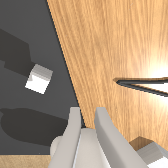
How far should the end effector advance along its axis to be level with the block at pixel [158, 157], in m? about 0.037 meters
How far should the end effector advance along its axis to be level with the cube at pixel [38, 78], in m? about 0.039 meters
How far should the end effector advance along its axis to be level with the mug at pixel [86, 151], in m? about 0.020 meters
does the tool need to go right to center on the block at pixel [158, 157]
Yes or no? yes
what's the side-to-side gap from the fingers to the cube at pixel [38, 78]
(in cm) 5.4 centimeters left
